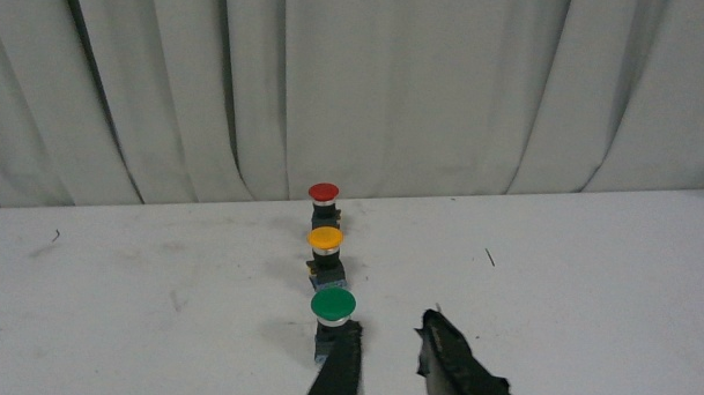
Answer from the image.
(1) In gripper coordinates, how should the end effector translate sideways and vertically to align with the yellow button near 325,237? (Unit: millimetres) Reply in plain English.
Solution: The alignment correction needed for the yellow button near 325,237 in gripper coordinates is 19 mm left and 180 mm down.
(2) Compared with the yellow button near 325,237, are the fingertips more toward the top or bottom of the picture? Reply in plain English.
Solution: The fingertips are nearer the bottom of the picture than the yellow button near 325,237.
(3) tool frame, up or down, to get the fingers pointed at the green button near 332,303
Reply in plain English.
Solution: For pointing at the green button near 332,303, the required vertical shift in the end effector's frame is down.
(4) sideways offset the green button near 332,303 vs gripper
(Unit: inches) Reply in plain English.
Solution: The off-center distance of the green button near 332,303 from the gripper centerline is 0.4 in left.
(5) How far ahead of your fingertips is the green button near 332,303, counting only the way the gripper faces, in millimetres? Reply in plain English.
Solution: The axial distance from the jaws to the green button near 332,303 is 224 mm.
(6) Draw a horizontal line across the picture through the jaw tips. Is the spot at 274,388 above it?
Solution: No.
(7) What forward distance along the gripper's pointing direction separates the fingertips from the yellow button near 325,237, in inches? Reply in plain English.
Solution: The gripper's remaining advance to be level with the yellow button near 325,237 is 13.0 in.
